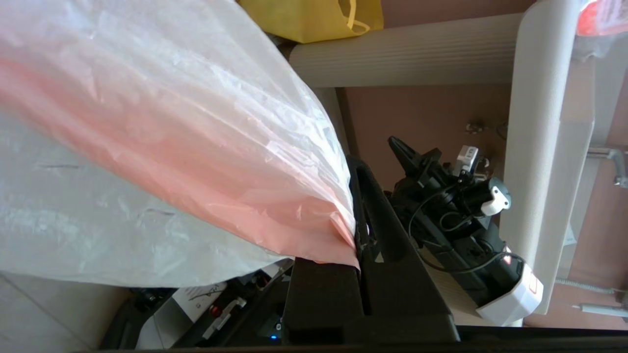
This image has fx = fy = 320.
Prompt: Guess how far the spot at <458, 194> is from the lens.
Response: 0.548 m

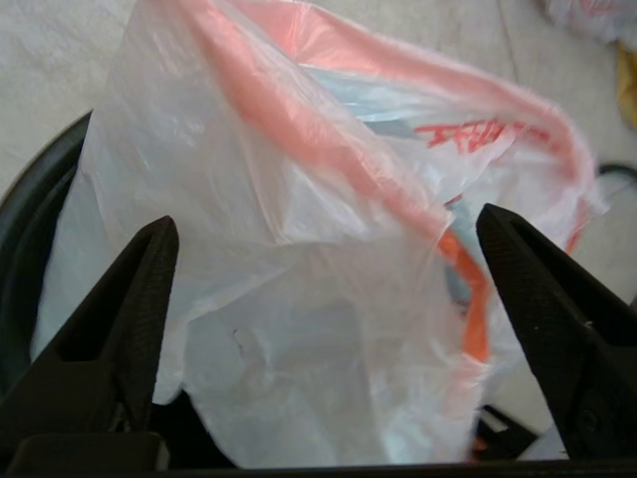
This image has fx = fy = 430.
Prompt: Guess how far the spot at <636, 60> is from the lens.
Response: 0.588 m

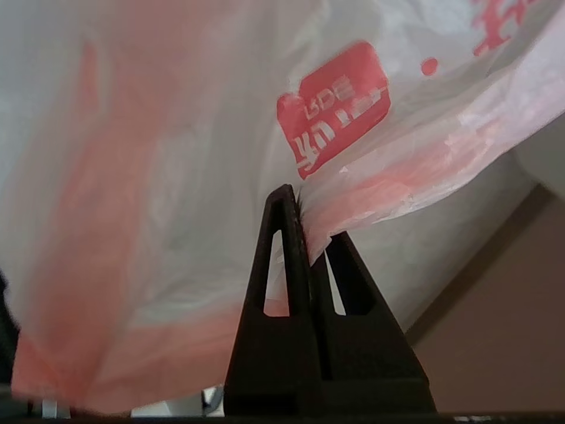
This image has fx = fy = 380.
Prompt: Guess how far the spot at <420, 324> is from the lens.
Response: 1.064 m

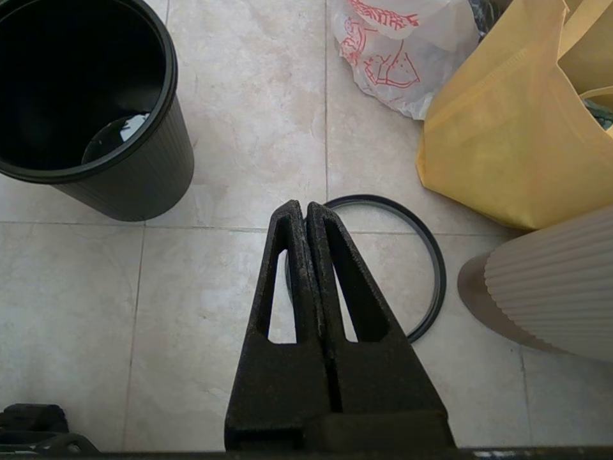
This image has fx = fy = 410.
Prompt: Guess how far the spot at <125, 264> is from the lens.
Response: 0.638 m

